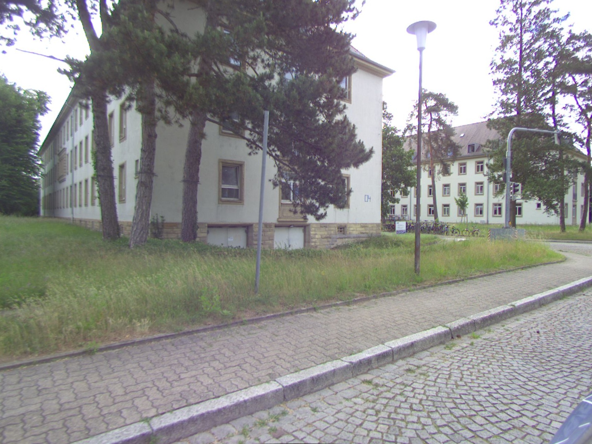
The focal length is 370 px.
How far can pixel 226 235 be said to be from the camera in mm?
19841

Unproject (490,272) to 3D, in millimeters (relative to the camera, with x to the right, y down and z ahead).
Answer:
(4906, 1226, 9236)

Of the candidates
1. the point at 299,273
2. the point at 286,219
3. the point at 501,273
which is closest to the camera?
the point at 299,273

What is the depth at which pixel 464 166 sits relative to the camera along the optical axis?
6320 cm

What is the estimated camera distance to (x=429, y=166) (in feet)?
224

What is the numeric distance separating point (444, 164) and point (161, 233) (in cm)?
4995

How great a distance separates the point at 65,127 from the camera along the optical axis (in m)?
39.9

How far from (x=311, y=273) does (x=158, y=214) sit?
12178 mm

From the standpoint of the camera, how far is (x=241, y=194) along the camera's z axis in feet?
65.3

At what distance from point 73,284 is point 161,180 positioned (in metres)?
12.6

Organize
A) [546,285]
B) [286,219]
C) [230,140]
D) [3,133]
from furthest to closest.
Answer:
1. [3,133]
2. [286,219]
3. [230,140]
4. [546,285]

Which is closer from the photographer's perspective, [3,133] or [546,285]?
[546,285]

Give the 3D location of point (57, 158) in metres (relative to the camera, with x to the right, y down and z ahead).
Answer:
(-28.82, -7.33, 44.54)

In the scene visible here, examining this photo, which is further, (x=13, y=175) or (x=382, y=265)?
(x=13, y=175)

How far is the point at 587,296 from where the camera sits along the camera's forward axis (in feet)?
25.1

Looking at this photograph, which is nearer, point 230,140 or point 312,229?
point 230,140

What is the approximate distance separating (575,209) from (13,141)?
257 feet

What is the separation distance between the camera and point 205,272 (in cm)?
578

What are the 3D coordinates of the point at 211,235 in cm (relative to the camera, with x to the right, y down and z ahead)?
(-445, 70, 1930)

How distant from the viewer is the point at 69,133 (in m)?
37.2

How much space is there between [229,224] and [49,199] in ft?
156

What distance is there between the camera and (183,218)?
14197 millimetres

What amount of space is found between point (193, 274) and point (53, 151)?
174 feet
